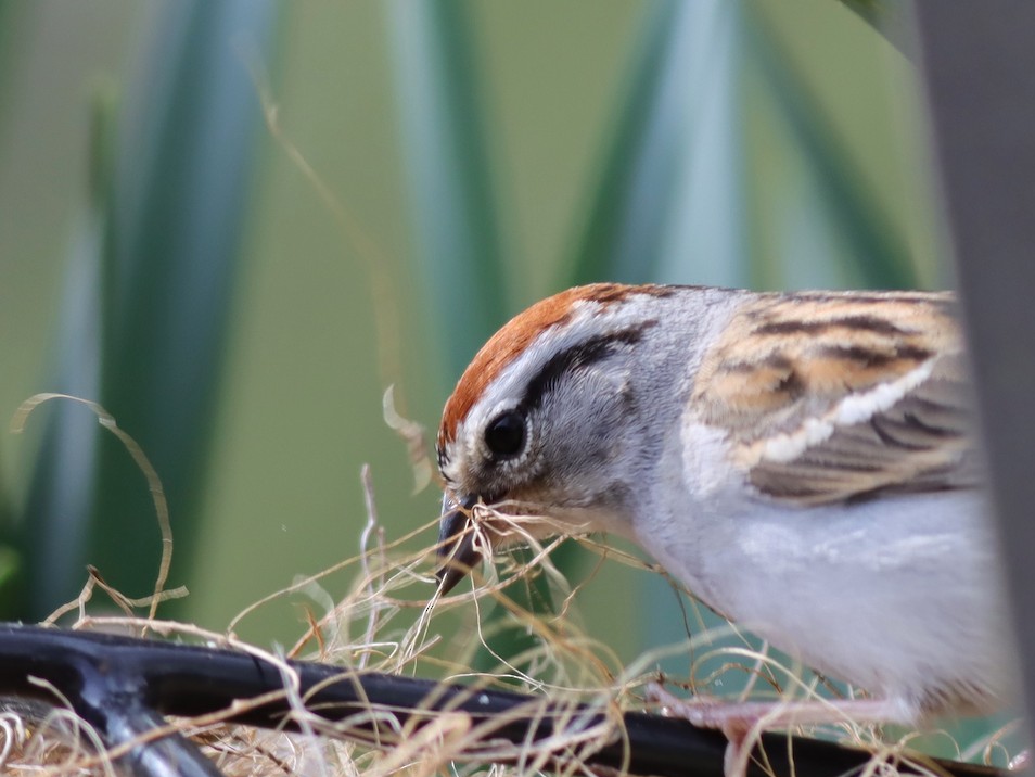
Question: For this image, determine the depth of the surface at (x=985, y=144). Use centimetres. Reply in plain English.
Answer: Roughly 9.7cm from the viewpoint.

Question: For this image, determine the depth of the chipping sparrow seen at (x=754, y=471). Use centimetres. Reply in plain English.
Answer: Roughly 17.9cm from the viewpoint.

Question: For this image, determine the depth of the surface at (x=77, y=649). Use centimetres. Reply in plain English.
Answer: Roughly 14.5cm from the viewpoint.

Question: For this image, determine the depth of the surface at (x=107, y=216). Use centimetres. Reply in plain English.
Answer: Roughly 25.5cm from the viewpoint.

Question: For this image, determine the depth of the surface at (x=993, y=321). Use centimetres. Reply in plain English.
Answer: Roughly 9.8cm from the viewpoint.

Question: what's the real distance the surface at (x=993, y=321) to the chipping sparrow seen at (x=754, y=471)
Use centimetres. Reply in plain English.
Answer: roughly 8.2cm

